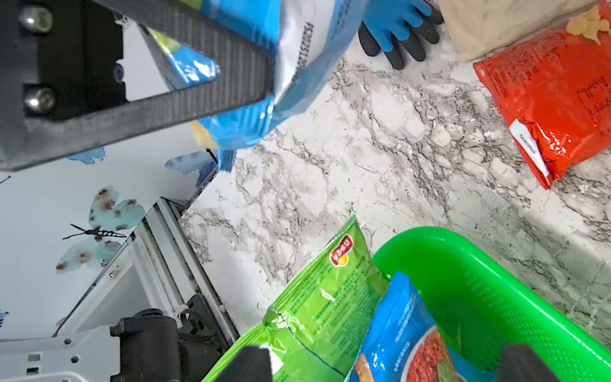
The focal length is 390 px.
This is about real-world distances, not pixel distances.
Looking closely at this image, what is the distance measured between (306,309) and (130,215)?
534 millimetres

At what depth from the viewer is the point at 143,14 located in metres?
0.102

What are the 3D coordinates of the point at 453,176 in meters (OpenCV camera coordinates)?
(0.183, -0.016, 0.456)

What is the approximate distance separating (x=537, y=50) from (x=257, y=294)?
1.478 feet

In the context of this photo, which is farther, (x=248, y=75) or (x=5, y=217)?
(x=5, y=217)

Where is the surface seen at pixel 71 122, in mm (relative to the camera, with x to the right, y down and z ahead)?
(-57, -17, 108)

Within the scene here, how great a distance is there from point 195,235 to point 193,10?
0.592 m

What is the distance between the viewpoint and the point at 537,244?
1.251ft

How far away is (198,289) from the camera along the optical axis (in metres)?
0.630

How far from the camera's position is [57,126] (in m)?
0.108

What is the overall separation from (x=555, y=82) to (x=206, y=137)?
0.373 metres

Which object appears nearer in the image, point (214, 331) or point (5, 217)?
point (214, 331)

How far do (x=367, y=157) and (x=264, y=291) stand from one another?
21.9 cm

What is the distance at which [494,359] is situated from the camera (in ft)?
1.214

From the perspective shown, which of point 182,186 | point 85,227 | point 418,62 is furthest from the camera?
point 182,186

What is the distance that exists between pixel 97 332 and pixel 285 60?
1.366ft

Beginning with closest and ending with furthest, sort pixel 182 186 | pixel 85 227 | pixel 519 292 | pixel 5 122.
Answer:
pixel 5 122 → pixel 519 292 → pixel 85 227 → pixel 182 186

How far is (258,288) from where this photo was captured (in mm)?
565

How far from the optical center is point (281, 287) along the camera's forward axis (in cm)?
54.5

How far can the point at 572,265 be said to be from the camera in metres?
0.357

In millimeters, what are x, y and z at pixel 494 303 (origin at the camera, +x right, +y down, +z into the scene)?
(180, 100, 356)

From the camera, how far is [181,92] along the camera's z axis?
0.110 metres

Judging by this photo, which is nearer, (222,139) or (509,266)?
(222,139)
